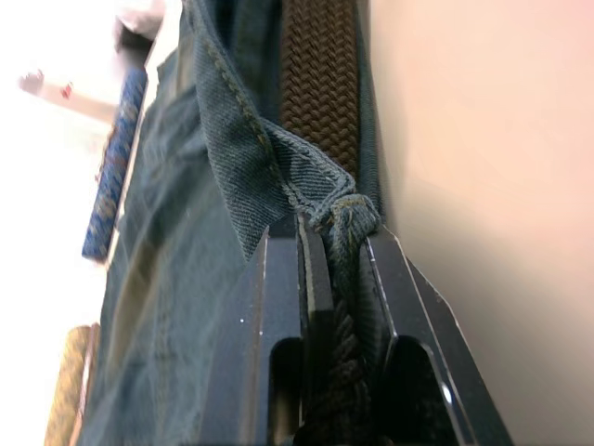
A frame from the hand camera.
(1) The surface at (x=71, y=123) or the belt at (x=319, y=84): which one is farther away from the camera?
(A) the belt at (x=319, y=84) (B) the surface at (x=71, y=123)
Solution: (B)
(2) Find the distance between the surface at (x=402, y=223) and the belt at (x=319, y=84).
(A) 58 millimetres (B) 88 millimetres
Solution: (A)
(3) What is the true 3D distance from the surface at (x=314, y=217) to the surface at (x=316, y=150)?
(A) 30 millimetres (B) 45 millimetres
Solution: (A)
(4) Tell me whether the surface at (x=32, y=325) is closer to the camera than the surface at (x=402, y=223).
(A) No (B) Yes
Solution: (A)
(5) What is the distance between the surface at (x=61, y=330) and the surface at (x=32, y=325), measured point to point?
(A) 38 millimetres (B) 112 millimetres (C) 66 millimetres
Solution: (A)
(6) The surface at (x=314, y=217) or the surface at (x=316, y=150): which one is nearer the camera?
(A) the surface at (x=316, y=150) (B) the surface at (x=314, y=217)
Solution: (B)
